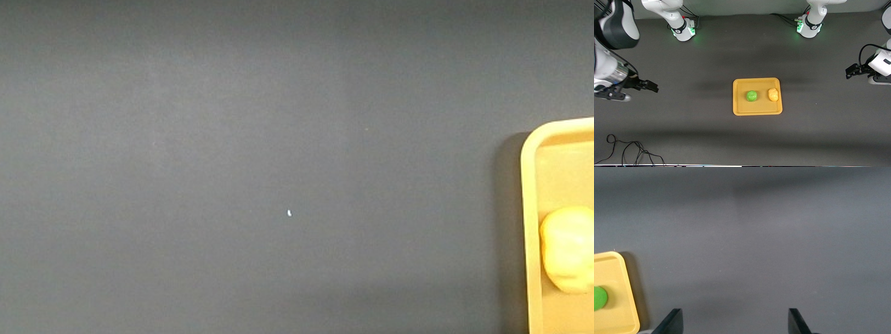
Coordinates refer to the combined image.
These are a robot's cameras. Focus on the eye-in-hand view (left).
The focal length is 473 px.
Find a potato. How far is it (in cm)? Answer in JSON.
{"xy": [576, 248], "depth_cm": 47.9}
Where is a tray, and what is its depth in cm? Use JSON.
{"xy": [528, 242], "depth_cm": 49.8}
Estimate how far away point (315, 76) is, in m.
0.515
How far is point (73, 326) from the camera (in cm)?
55.6
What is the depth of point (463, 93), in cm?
50.9
